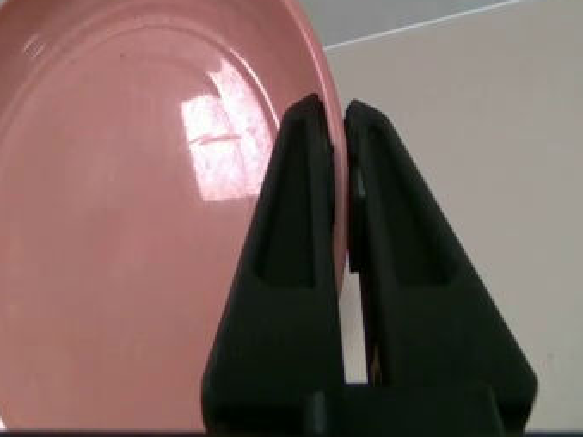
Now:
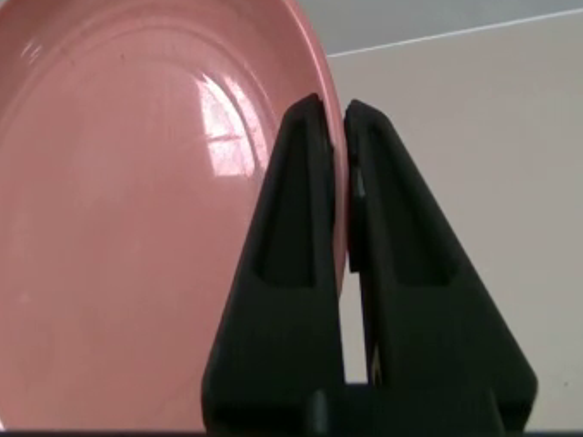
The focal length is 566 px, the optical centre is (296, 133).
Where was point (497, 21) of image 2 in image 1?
[475, 8]
